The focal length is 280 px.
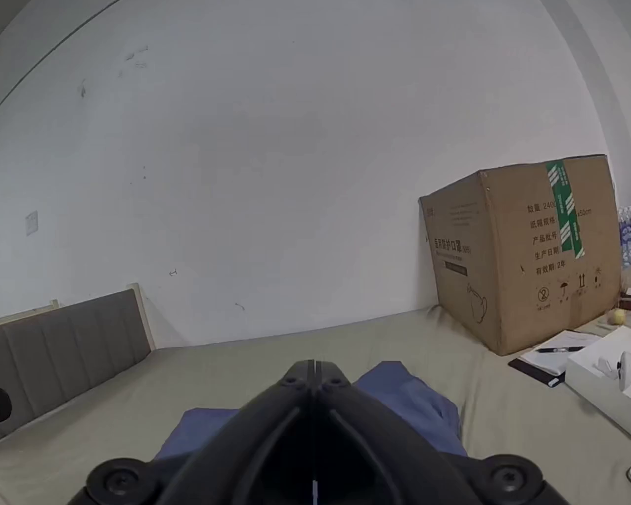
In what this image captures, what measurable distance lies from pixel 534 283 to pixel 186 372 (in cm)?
121.0

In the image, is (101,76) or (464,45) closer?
(464,45)

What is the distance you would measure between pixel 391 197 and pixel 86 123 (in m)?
1.968

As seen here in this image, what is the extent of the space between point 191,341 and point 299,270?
2.313ft

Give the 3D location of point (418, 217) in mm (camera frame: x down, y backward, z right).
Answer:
(-155, -1213, 464)

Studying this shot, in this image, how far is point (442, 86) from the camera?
1148mm

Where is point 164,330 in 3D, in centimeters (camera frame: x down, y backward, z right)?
(43.1, -136.2, -82.1)

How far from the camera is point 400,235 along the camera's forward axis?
122.6 cm

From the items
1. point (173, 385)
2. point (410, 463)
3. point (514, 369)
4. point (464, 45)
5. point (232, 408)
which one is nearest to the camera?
point (410, 463)

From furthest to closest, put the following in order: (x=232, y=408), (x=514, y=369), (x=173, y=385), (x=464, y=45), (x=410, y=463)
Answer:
(x=464, y=45), (x=173, y=385), (x=232, y=408), (x=514, y=369), (x=410, y=463)

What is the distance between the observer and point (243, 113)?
125.4cm

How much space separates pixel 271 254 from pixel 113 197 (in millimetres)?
1026

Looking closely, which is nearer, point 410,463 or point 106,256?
point 410,463

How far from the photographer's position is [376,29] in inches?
45.55

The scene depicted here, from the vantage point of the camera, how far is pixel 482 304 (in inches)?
28.71

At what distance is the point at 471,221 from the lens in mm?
718

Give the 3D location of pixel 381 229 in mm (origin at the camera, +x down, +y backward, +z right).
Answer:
(-103, -1232, 293)

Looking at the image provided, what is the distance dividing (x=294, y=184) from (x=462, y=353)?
96.2 centimetres

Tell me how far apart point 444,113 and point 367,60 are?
1.521 ft

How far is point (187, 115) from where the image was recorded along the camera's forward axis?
128.2 centimetres

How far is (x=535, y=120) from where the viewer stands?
3.634 feet

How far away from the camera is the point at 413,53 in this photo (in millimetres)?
1147

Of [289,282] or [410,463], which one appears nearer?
[410,463]
